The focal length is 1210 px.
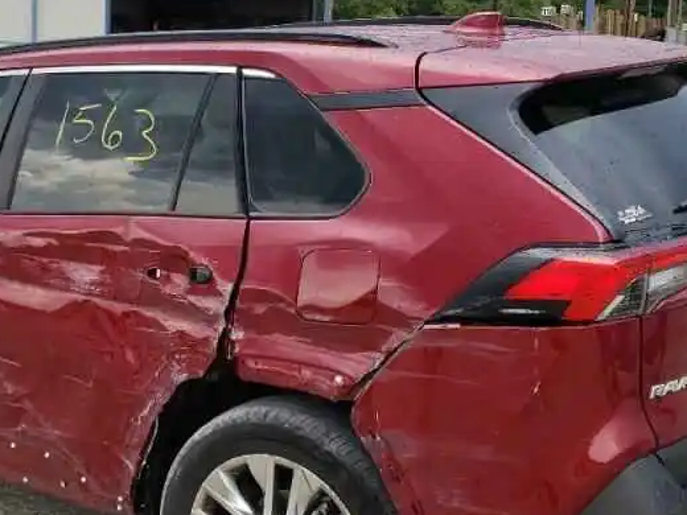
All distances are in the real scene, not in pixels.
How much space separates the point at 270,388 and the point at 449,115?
0.84m

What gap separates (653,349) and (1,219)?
1.91m

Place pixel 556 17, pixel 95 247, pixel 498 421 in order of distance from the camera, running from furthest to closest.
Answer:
1. pixel 556 17
2. pixel 95 247
3. pixel 498 421

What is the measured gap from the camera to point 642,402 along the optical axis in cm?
274

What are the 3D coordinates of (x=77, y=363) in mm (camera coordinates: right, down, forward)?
(-752, 301, 3366)

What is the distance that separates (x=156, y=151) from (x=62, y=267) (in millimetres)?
428

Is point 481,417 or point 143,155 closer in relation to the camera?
point 481,417

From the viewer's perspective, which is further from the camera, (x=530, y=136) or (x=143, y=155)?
(x=143, y=155)

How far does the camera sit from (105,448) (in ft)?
11.0

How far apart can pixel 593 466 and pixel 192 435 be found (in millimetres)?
1104

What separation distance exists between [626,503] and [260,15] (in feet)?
148

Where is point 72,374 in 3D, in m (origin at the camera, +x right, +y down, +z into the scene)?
(-0.77, 0.33, 3.38)

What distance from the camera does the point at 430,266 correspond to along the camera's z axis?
9.20ft

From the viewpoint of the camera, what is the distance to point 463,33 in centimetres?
338

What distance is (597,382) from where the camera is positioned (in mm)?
2686

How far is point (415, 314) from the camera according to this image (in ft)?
9.23

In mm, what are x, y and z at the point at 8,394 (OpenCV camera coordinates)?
(-998, 408, 3537)

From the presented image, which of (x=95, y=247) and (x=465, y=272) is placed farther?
(x=95, y=247)

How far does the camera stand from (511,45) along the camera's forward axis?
3.34 m

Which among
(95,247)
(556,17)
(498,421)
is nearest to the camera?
(498,421)

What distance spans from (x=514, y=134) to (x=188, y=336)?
98 centimetres

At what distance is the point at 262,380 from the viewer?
3.04 meters

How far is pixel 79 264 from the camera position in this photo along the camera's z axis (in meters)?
3.35
